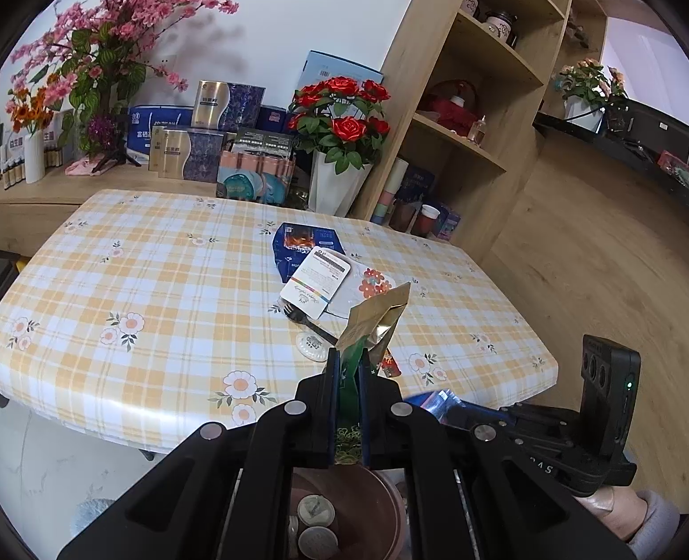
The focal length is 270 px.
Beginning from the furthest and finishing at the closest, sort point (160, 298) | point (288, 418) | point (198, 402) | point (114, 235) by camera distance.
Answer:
point (114, 235) → point (160, 298) → point (198, 402) → point (288, 418)

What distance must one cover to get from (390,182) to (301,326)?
555 millimetres

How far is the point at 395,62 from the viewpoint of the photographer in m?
0.693

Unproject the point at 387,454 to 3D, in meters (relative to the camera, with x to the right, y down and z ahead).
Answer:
(0.012, 0.048, 0.064)

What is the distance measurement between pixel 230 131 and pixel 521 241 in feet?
3.429

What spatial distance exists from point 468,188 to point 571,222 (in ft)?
1.384

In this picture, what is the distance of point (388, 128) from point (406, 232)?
0.375 m

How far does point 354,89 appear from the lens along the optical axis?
53.7cm

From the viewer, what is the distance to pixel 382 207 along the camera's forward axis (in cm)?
81.6

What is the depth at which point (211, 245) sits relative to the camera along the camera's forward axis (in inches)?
18.36

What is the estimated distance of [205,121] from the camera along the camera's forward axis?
0.661m

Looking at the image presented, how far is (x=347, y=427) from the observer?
99mm

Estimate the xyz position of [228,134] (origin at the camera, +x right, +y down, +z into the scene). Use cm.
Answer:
(-35.7, -44.9, 69.9)

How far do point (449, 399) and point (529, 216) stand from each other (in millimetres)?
887

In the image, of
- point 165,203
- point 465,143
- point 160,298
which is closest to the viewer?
point 160,298

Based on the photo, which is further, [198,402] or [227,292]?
[227,292]

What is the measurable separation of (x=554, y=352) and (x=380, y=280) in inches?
25.43

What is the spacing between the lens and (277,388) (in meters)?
0.295

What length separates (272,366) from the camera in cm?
31.7

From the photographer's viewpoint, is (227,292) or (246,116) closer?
(227,292)

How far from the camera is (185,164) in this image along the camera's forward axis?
2.284 feet

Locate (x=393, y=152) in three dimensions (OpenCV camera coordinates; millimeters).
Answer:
(130, -343, 670)
